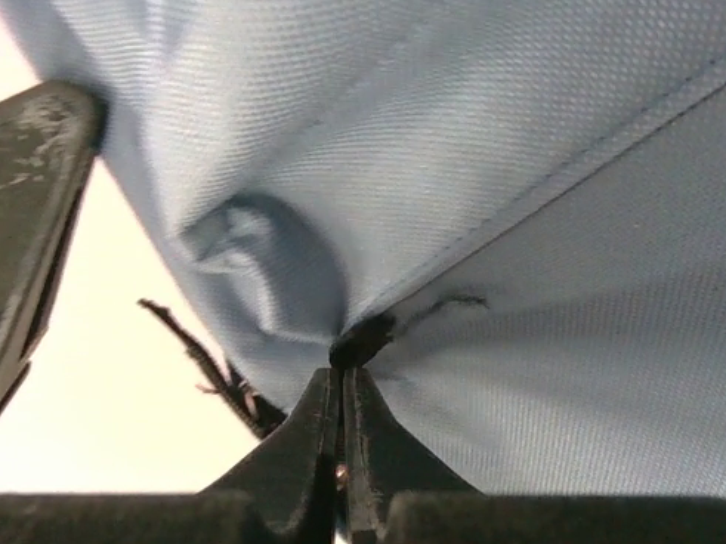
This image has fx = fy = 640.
how far away is pixel (577, 138) from the camera in this shot
Report lengths in cm.
=> 9.9
How far into the scene is pixel (155, 436), counting from the camera? Report lengths in cm.
=> 64.2
Estimate the distance from the camera to pixel (37, 6). Report lengths in cm.
=> 15.0
Find the depth of pixel (392, 164). Report lengths in cm.
=> 11.3
What distance is pixel (398, 37) from the camera at? Report lengths in cm.
=> 9.7
